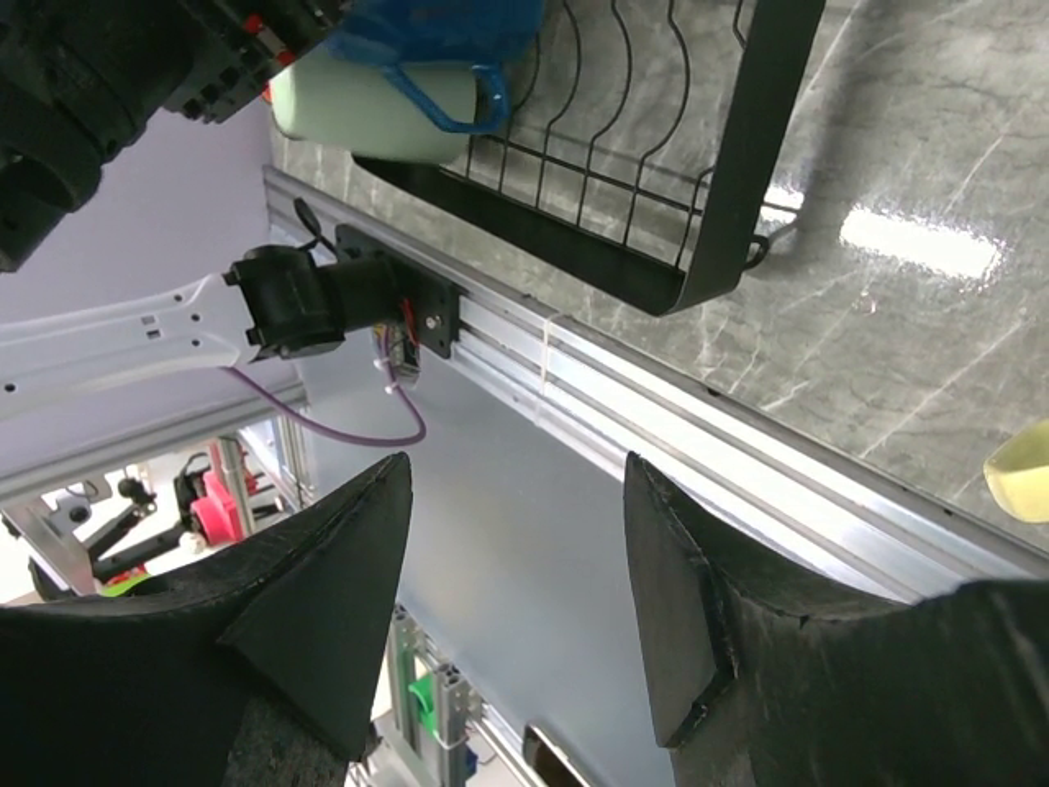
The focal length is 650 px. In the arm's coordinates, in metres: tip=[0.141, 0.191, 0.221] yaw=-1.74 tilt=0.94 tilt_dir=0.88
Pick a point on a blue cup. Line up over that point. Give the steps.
Blue cup: at (384, 33)
Spot straight below the gripper: (909, 291)
Error right in the image: about -0.229 m
Error up in the image: about 0.101 m
Image right, in the arm's axes = (cos(yaw), sin(yaw)) = (cos(-1.74), sin(-1.74)) = (-0.168, -0.986)
Image up, in the arm's axes = (-sin(yaw), cos(yaw)) = (0.986, -0.168)
Move = error right * image right + error up * image up = -0.229 * (-0.168, -0.986) + 0.101 * (0.986, -0.168) = (0.138, 0.209) m
Goal = tip + move = (0.141, 0.191) + (0.138, 0.209) = (0.279, 0.400) m
Length of the move = sqrt(0.138^2 + 0.209^2) = 0.250 m
Lined up already (within 0.02 m)? 0.250 >= 0.02, so no
